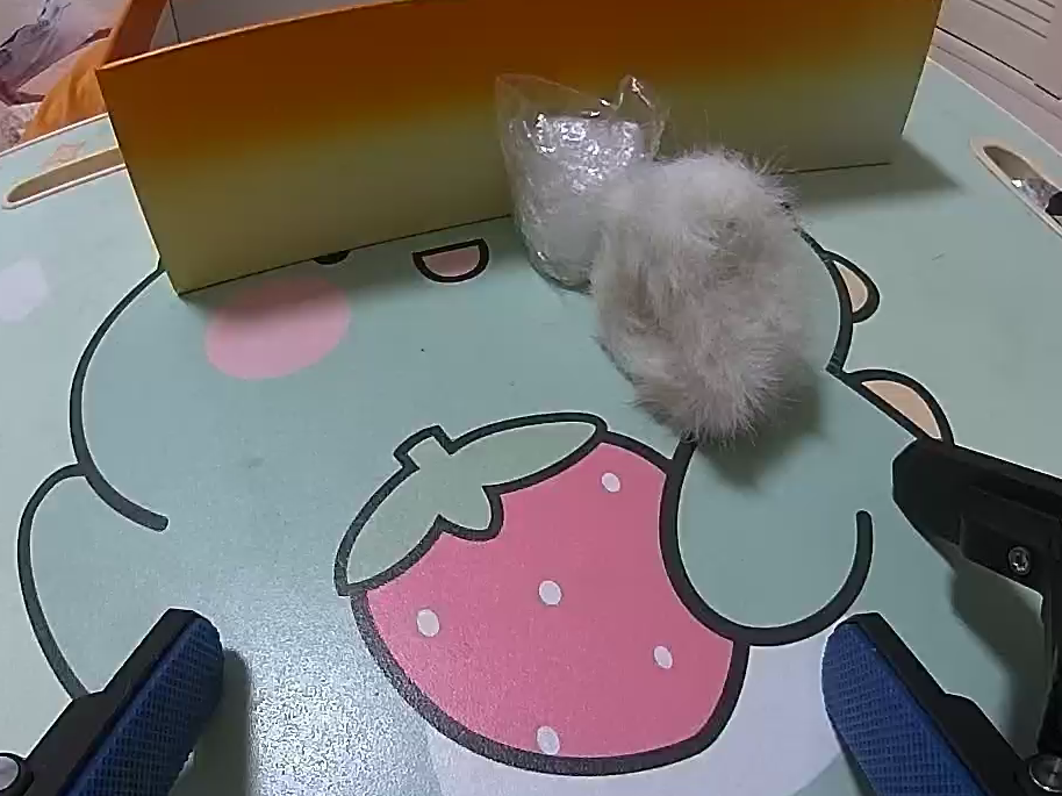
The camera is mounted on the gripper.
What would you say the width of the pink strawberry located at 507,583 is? 5.3 centimeters
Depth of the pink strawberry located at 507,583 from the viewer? 12.3 centimeters
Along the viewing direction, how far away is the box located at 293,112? 14.4 centimeters
